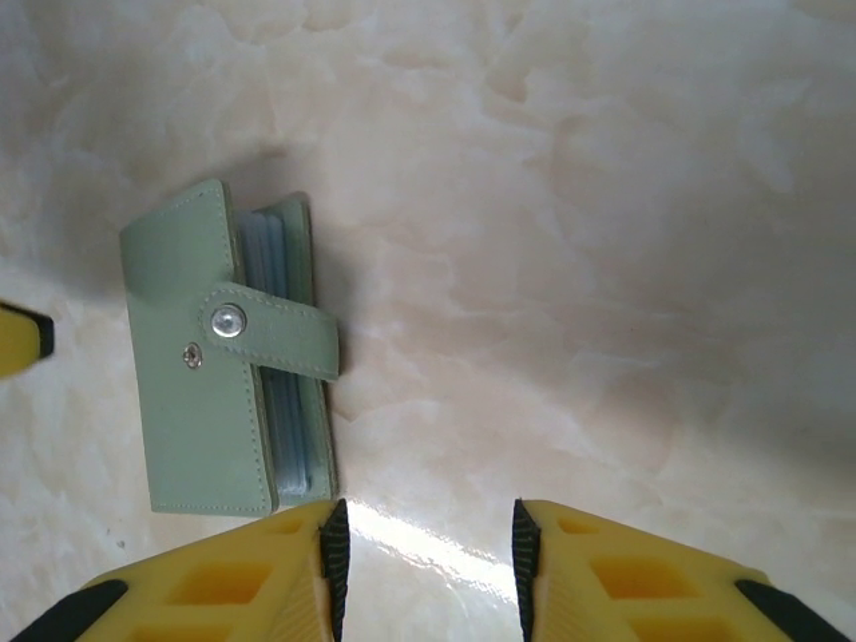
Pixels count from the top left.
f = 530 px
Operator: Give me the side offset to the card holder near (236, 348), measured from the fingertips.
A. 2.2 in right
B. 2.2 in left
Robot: B
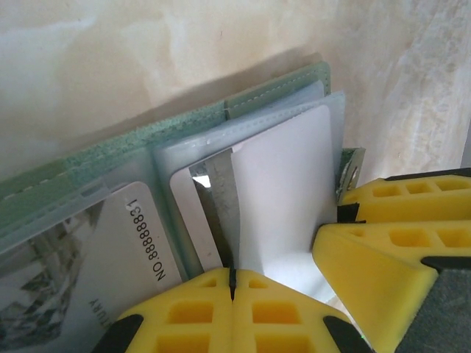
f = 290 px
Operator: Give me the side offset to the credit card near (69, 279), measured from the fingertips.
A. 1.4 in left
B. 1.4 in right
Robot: A
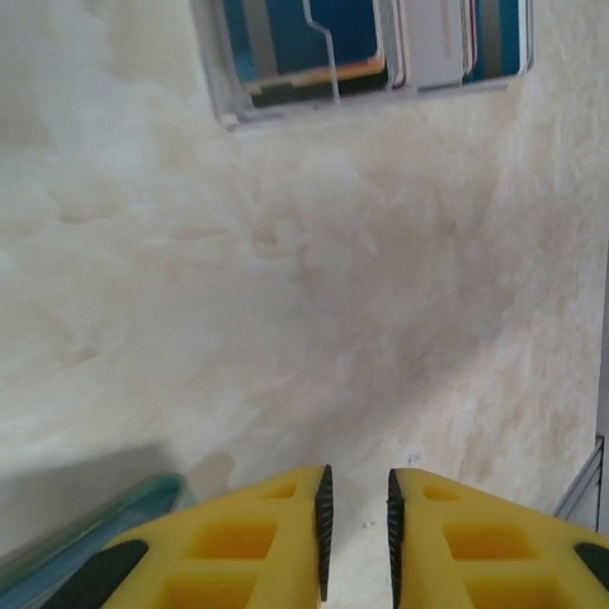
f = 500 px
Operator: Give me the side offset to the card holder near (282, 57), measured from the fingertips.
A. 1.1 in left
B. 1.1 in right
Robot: A
